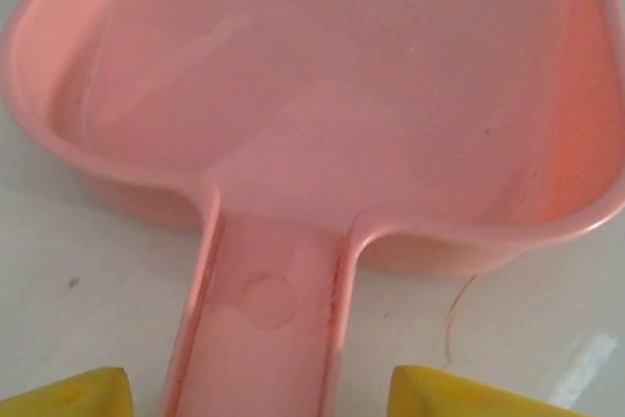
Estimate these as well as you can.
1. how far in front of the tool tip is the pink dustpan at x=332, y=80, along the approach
In the pointing direction, the distance still to close between the jaws and the pink dustpan at x=332, y=80 is 7.5 cm.
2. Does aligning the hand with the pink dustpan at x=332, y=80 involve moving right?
Yes.
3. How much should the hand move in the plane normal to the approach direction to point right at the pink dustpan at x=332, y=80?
To line the gripper up with the pink dustpan at x=332, y=80 in its own frame, it should move 2.0 cm right and 3.8 cm up.
